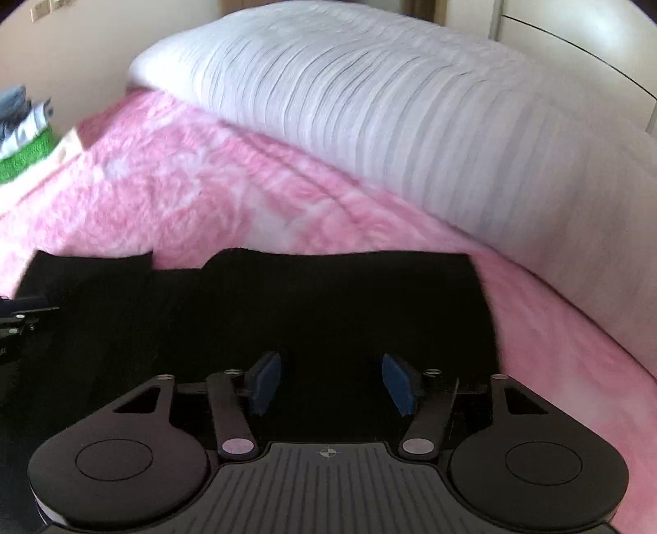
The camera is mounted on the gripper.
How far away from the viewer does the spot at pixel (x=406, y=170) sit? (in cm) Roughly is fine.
I'd estimate 23 cm.
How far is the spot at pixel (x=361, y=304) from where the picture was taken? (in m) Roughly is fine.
Close to 0.15 m.
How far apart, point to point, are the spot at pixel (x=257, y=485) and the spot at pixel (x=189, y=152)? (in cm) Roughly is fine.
36 cm
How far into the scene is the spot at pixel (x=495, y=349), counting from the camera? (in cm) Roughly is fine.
16 cm or so.
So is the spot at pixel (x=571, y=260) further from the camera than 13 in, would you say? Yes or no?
No
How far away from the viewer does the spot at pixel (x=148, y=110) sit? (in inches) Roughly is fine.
It's 16 in away.
